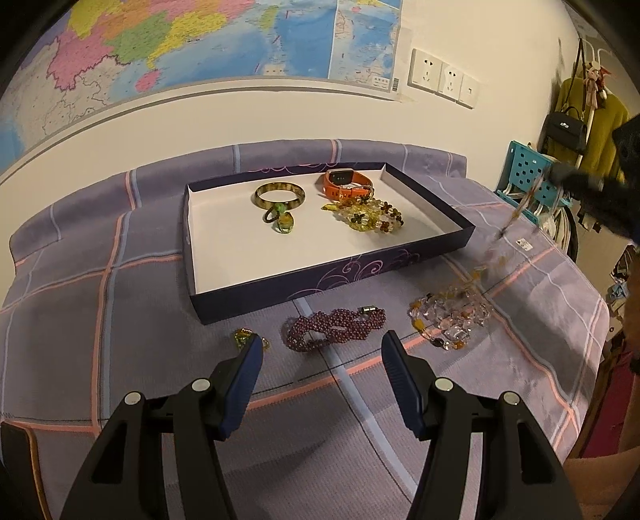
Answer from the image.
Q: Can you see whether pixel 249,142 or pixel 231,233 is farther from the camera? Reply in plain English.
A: Pixel 249,142 is more distant.
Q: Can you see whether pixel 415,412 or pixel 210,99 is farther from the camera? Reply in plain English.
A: Pixel 210,99 is more distant.
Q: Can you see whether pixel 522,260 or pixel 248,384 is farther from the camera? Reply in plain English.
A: Pixel 522,260 is more distant.
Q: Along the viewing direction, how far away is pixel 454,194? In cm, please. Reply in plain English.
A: It's about 38 centimetres away.
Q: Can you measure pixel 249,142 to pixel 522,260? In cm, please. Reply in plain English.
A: It's about 45 centimetres.
